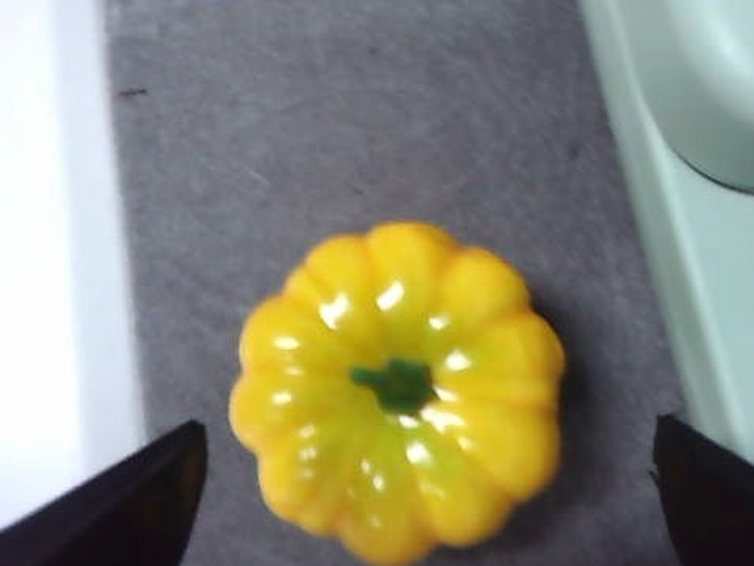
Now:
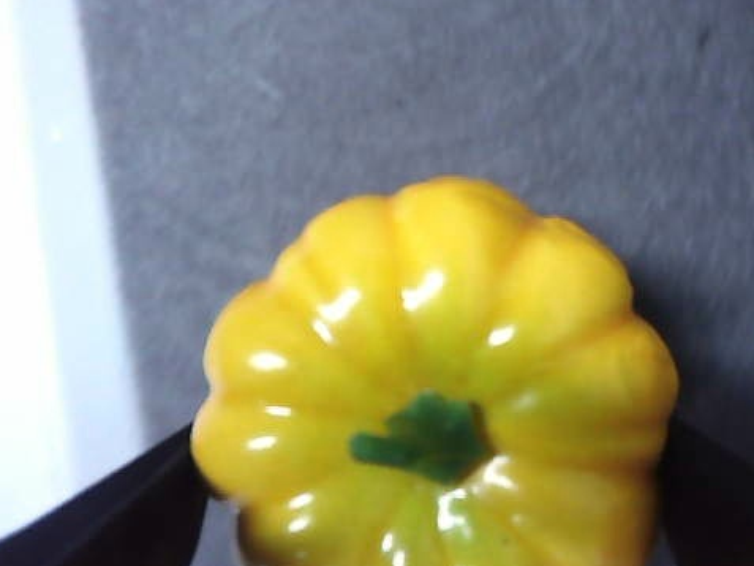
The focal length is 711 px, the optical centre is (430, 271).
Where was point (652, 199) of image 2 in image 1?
[539, 265]
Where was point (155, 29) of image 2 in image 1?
[172, 132]
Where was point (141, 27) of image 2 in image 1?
[161, 130]
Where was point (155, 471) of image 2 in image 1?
on the gripper
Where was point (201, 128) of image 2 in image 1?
[205, 207]
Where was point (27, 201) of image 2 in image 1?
[63, 259]
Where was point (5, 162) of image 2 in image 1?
[46, 228]
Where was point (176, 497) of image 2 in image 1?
on the gripper
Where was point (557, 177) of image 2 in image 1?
hidden
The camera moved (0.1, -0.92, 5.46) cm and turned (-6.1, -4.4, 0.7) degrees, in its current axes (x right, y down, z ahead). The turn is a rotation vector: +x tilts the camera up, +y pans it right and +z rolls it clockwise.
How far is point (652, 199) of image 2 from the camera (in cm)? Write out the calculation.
Same point in image 1: (539, 265)
Lens distortion: small
Corrected for the turn = (539, 265) rotated by (6.1, 4.4, -0.7) degrees = (596, 187)
Disparity in x = 596 - 652 = -56 px
Pixels from centre = 596 - 430 = 166 px
Depth = (focal length * move right - pixels from centre * move ahead) / disparity = (711 * 0.1 - 166 * 5.46) / (-56) = (71.1 - 906.36) / (-56) = -835.26 / (-56) = 14.9 cm
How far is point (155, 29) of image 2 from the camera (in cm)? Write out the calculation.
Same point in image 1: (172, 132)
Lens distortion: small
Corrected for the turn = (172, 132) rotated by (6.1, 4.4, -0.7) degrees = (224, 59)
Disparity in x = 224 - 155 = 69 px
Pixels from centre = 224 - 430 = -206 px
Depth = (focal length * move right - pixels from centre * move ahead) / disparity = (711 * 0.1 - (-206) * 5.46) / 69 = (71.1 - (-1124.76)) / 69 = 1195.86 / 69 = 17.3 cm
